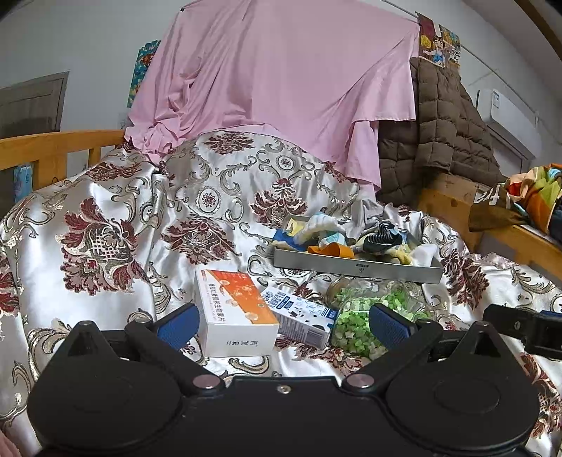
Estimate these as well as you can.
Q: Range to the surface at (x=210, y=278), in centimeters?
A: Approximately 32.5 cm.
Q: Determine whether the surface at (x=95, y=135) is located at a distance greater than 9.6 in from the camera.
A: Yep.
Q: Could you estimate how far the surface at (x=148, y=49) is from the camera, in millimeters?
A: Approximately 931 mm.
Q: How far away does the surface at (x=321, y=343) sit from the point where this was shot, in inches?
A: Approximately 12.3 in.
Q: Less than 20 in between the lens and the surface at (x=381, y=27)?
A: Nope.
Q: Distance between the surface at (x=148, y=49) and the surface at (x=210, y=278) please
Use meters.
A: Approximately 1.329 m.
